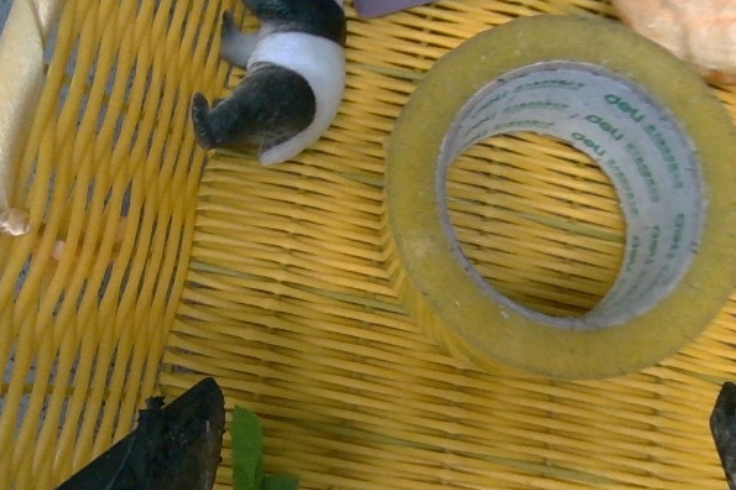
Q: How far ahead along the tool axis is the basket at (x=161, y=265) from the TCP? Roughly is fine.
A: 9 centimeters.
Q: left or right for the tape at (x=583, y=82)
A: Right.
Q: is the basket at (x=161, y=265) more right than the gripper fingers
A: No.
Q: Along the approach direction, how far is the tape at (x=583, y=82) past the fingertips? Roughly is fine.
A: 11 centimeters.
